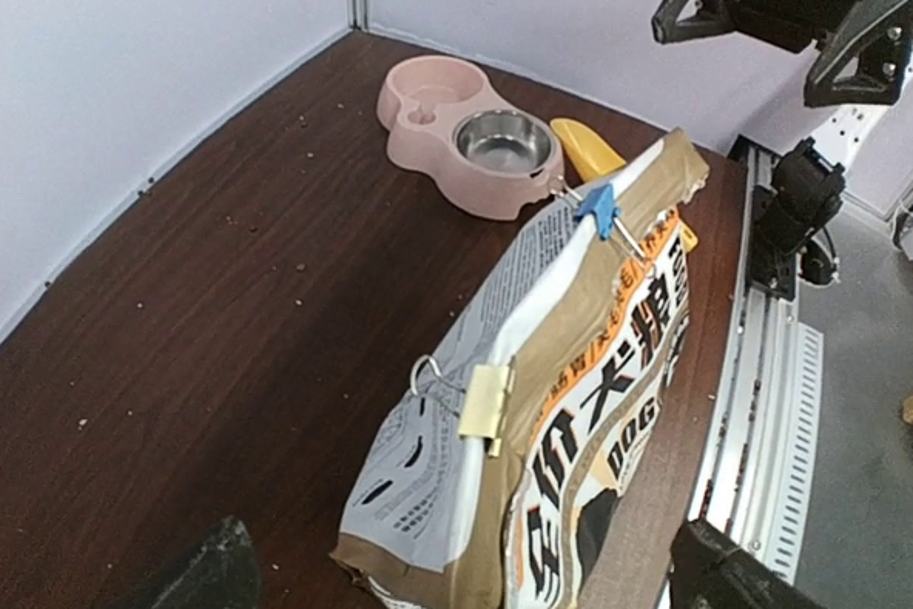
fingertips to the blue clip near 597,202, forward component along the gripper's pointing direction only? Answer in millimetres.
150 mm.

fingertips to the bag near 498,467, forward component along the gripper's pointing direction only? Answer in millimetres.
53 mm.

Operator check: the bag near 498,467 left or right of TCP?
Hmm, right.

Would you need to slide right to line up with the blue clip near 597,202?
yep

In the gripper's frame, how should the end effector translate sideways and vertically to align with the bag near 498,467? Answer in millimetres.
Aligning the claw with the bag near 498,467 in gripper coordinates takes 10 mm to the right and 26 mm down.

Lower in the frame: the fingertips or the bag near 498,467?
In the frame, the fingertips appear lower than the bag near 498,467.

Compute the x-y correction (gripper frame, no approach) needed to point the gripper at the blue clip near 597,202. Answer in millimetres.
It's 57 mm to the right and 31 mm up.

